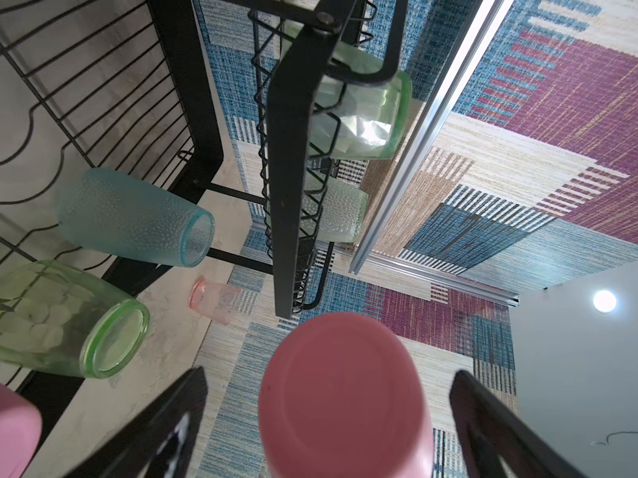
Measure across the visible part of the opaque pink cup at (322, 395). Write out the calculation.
Real size ~ 5.9 cm
Endpoints: (259, 395), (423, 395)
Apparent size = 423 - 259 = 164 px
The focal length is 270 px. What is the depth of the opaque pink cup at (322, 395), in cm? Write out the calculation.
Distance from the camera = focal length * real size / apparent size = 270 * 5.9 / 164 = 9.7 cm
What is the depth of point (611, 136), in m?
0.399
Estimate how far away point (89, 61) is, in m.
0.244
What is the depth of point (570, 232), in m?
0.580
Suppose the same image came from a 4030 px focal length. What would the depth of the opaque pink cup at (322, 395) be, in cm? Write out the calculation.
Distance from the camera = focal length * real size / apparent size = 4030 * 5.9 / 164 = 145.0 cm
